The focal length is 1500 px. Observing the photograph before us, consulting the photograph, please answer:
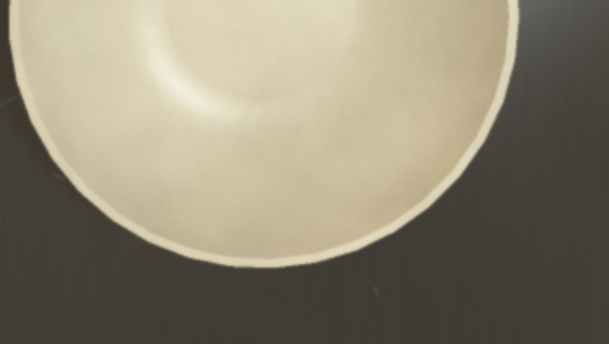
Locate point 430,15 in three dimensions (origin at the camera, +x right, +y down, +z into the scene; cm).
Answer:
(4.4, -5.4, 52.1)

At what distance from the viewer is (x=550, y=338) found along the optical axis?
57.1 centimetres

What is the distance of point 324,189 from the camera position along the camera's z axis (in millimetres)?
529

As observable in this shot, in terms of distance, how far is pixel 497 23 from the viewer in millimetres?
499

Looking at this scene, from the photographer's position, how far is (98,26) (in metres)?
0.517

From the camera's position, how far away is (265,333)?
56.4 cm

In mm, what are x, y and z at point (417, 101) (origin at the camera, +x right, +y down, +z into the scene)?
(39, -25, 526)

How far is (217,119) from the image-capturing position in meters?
0.535

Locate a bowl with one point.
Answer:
[263, 16]

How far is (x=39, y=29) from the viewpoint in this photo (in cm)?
49.6

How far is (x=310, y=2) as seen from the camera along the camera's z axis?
0.527 m
